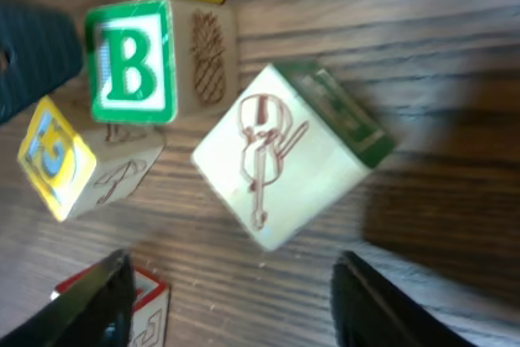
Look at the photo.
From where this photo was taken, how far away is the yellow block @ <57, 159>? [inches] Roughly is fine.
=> 5 in.
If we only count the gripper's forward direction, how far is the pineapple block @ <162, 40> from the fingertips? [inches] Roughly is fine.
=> 1 in.
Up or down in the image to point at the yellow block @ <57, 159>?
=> Up.
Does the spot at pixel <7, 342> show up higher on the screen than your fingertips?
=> No.
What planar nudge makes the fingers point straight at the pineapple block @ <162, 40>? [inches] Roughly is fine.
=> 1 in to the left and 2 in up.
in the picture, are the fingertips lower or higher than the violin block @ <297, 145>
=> Lower.
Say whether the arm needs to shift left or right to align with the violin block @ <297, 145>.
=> Right.
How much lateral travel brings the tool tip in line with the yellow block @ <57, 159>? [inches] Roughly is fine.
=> 2 in to the left.
